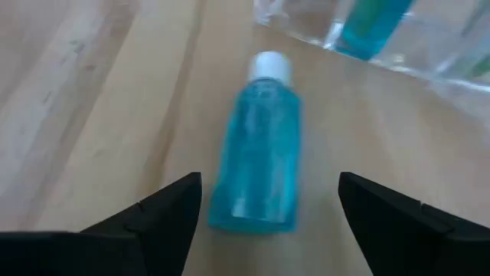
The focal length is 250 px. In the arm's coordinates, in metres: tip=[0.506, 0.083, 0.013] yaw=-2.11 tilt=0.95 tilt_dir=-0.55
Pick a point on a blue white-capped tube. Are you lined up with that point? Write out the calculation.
Blue white-capped tube: pixel (256, 160)
Going straight down, the gripper lands at: (270, 182)
Gap right in the image ≈ -0.007 m
Gap up in the image ≈ 0.002 m
Image right, in the arm's axes = (cos(yaw), sin(yaw)) = (cos(-2.11), sin(-2.11)) = (-0.513, -0.858)
Image up, in the arm's axes = (-sin(yaw), cos(yaw)) = (0.858, -0.513)
Move = gap right × image right + gap up × image up = -0.007 × (-0.513, -0.858) + 0.002 × (0.858, -0.513) = (0.005, 0.005) m
New position = tip + move = (0.506, 0.083) + (0.005, 0.005) = (0.511, 0.088) m
Length of the move = √(0.005² + 0.005²) = 0.007 m
Lined up (within 0.02 m)? 0.007 < 0.02, so yes
